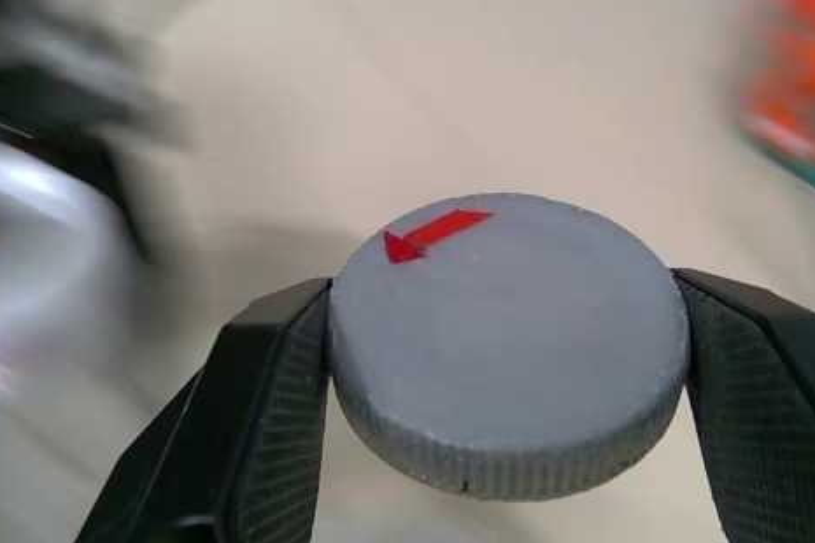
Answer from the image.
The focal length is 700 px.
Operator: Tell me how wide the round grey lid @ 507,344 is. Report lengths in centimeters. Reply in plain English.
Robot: The real-world width of the round grey lid @ 507,344 is close to 4.6 centimeters.
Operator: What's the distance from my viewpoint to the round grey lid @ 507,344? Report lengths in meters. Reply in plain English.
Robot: From the lens, the round grey lid @ 507,344 is about 0.089 meters away.
